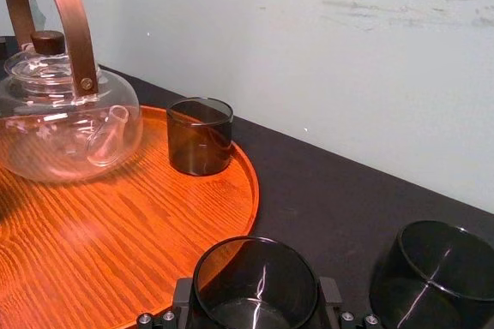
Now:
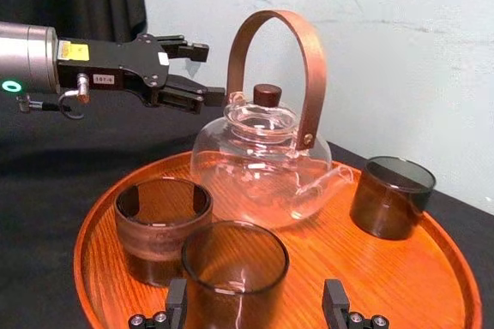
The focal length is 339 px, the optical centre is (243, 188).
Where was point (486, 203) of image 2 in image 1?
[305, 133]
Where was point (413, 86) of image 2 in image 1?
[233, 28]
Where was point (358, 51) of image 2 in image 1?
out of view
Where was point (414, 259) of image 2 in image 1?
[220, 190]
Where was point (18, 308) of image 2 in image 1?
out of view
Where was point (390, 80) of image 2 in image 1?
[213, 23]
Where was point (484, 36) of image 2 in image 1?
out of view
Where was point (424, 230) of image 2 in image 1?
[235, 161]
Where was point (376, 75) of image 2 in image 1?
[201, 19]
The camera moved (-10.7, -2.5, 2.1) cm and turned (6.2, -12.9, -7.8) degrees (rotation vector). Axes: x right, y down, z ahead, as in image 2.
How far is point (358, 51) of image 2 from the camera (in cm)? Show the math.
Same point in image 1: out of view, so can't triangulate
Depth ~ 48.3 cm
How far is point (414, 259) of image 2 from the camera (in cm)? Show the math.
Same point in image 1: (220, 190)
Lens distortion: small
Corrected for the turn = (220, 190) rotated by (-6.2, 12.9, 7.8) degrees = (294, 229)
Shift in x = 294 - 414 = -120 px
Pixels from centre = 294 - 243 = 51 px
Depth = (focal length * move right - pixels from centre * move ahead) / shift = (339 * (-10.7) - 51 * 2.1) / (-120) = (-3627.3 - 107.1) / (-120) = -3734.4 / (-120) = 31.1 cm
